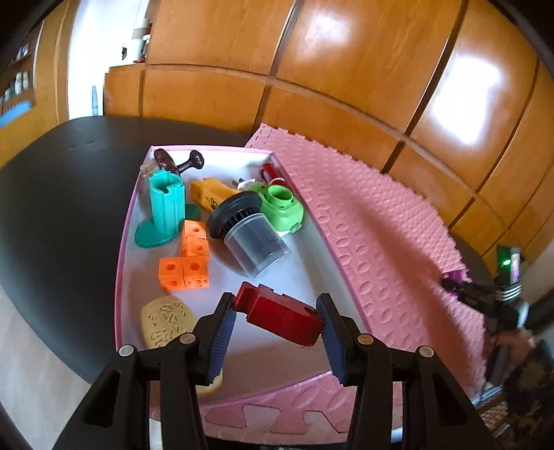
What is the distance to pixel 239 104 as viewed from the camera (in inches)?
18.19

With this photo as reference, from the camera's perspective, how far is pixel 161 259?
0.152m

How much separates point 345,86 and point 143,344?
589 millimetres

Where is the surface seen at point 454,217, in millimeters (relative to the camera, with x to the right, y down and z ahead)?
(664, -92, 584)

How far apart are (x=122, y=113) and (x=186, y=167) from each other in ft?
1.955

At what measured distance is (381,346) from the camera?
0.067 m

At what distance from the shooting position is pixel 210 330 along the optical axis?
8.1cm

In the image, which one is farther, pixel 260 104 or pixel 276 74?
pixel 260 104

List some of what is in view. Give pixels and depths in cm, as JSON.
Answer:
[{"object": "pink tray", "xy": [119, 263], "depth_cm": 12.8}, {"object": "red block", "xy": [279, 317], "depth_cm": 10.0}]

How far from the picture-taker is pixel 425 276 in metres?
0.293

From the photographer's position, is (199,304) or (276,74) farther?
(276,74)

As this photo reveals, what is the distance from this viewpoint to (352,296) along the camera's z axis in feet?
0.587

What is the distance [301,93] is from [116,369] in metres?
0.568

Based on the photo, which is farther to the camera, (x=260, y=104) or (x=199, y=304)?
(x=260, y=104)

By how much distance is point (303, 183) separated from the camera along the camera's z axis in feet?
1.121

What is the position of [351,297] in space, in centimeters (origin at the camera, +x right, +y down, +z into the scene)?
(6.8, 5.0, 17.9)

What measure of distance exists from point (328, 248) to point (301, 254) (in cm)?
3.1

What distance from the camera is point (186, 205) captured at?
212mm
